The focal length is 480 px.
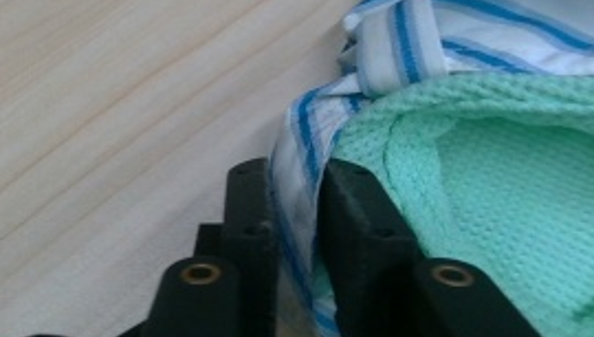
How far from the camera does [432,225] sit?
0.10 metres

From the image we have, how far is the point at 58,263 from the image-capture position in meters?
0.13

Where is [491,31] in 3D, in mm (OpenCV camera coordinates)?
(51, -36, 131)

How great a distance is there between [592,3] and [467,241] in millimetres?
80

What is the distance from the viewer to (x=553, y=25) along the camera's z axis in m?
0.13

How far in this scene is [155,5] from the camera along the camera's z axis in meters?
0.16

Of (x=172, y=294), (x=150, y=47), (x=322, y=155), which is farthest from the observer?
(x=150, y=47)

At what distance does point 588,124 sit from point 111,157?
12.2 cm

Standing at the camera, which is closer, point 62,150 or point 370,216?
point 370,216

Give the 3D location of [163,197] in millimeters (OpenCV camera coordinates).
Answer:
(-38, 8, 133)

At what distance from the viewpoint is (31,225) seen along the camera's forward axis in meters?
0.13

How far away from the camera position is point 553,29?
5.25 inches

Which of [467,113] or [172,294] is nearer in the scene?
[172,294]

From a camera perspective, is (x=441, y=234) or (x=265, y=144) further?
(x=265, y=144)

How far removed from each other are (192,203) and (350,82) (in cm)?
5.4

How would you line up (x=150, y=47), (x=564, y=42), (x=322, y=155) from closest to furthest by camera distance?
(x=322, y=155)
(x=564, y=42)
(x=150, y=47)

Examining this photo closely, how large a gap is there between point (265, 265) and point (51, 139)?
0.10 metres

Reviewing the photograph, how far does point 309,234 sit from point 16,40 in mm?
128

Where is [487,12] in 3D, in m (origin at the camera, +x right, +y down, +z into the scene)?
(0.052, -0.043, 0.135)

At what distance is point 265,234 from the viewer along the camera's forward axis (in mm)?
76

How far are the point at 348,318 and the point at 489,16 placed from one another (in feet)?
0.32

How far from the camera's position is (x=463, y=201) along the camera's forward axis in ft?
0.36

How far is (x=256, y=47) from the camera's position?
0.497 ft
